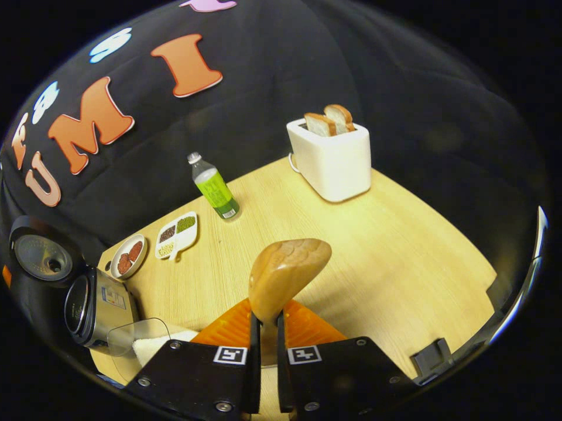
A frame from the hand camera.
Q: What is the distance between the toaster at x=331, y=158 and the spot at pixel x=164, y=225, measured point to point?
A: My estimate is 58.2cm.
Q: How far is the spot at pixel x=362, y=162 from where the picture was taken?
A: 33.0cm.
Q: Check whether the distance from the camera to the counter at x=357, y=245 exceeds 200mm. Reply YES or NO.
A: YES
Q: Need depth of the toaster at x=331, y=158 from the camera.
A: It's 31.4cm away.
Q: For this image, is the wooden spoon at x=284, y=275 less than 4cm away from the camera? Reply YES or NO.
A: NO
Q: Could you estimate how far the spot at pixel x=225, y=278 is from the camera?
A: That's 32.9cm.
